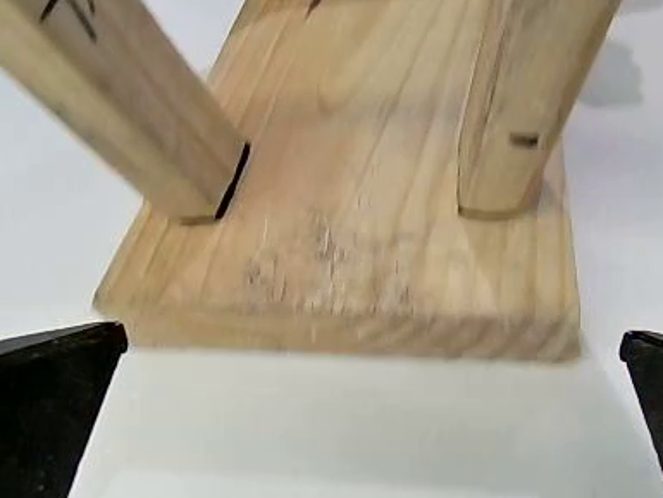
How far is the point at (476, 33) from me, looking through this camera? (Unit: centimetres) 21.7 centimetres
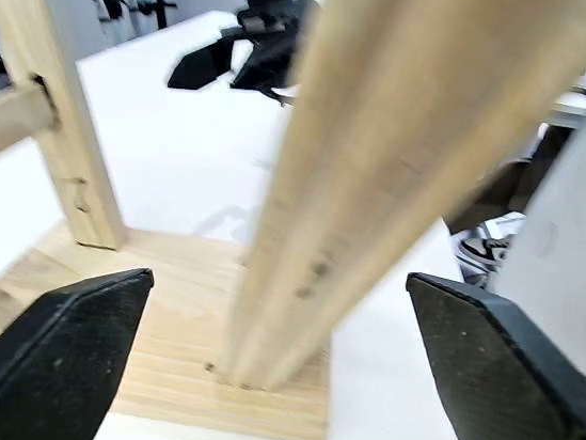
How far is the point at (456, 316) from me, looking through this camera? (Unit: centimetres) 7.2 centimetres
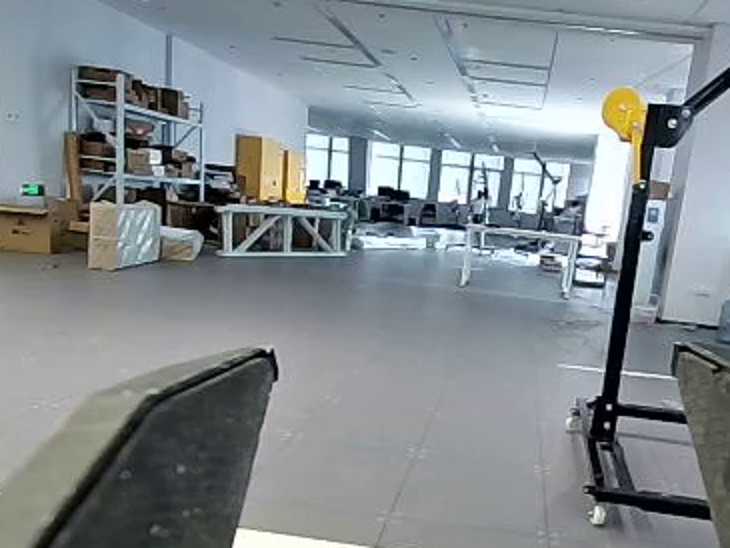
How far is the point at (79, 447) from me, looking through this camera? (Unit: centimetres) 6.7 centimetres
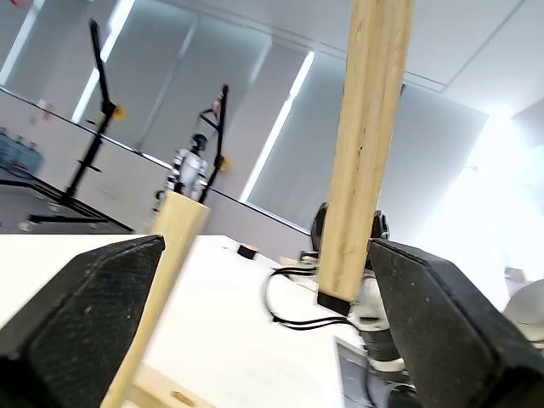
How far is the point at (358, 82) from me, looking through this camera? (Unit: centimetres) 15.6 centimetres
